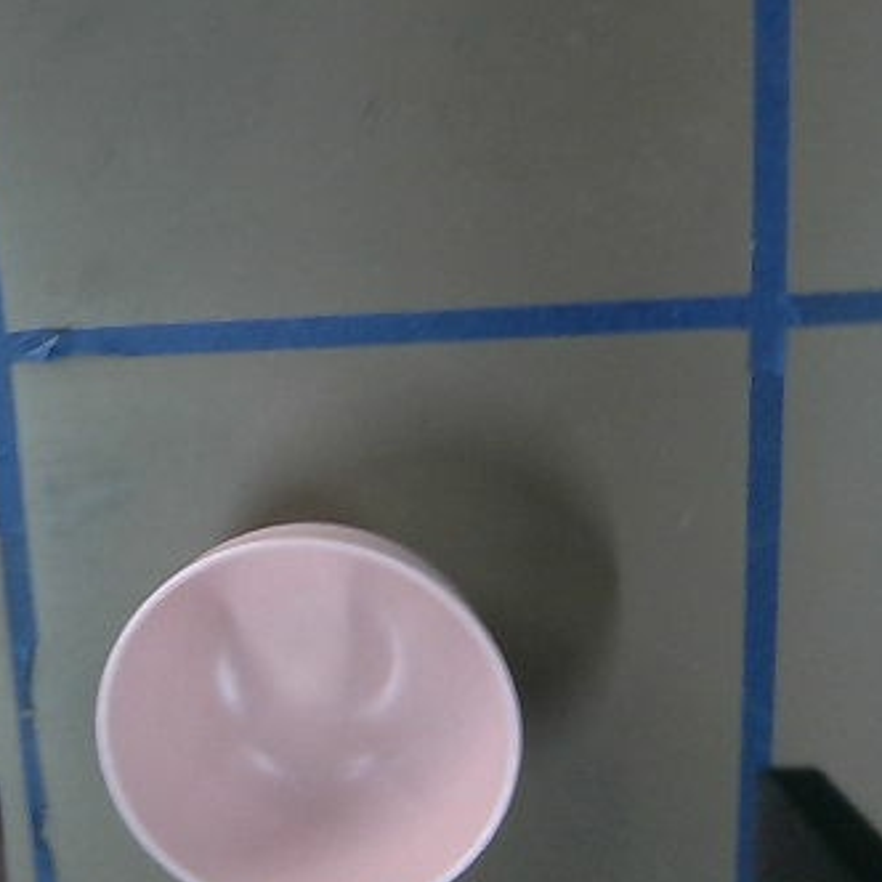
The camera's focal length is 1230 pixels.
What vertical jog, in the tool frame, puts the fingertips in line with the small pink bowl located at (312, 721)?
Down by 8.4 cm.
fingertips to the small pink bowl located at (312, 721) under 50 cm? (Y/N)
Y.
